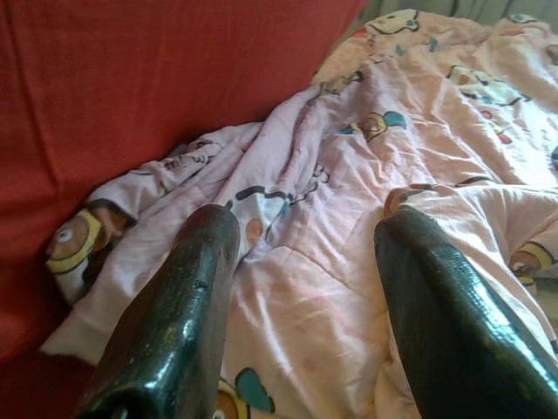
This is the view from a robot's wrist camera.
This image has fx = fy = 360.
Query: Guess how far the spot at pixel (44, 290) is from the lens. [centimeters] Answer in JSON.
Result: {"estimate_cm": 34.0}
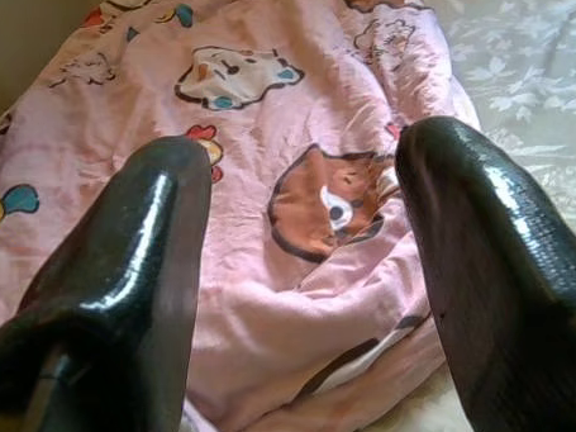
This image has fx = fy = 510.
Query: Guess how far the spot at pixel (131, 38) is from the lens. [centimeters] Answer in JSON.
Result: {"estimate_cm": 90.2}
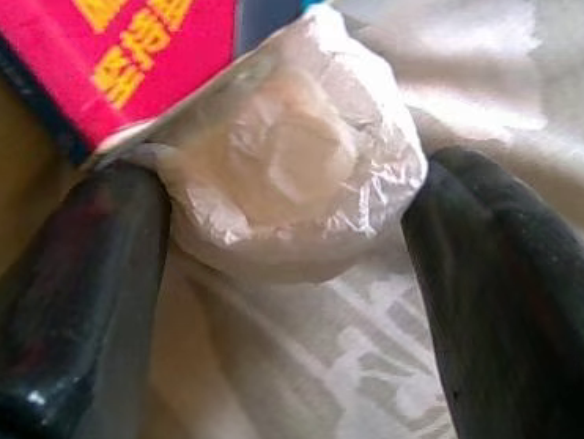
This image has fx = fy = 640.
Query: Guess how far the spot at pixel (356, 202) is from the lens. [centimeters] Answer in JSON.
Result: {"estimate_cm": 8.9}
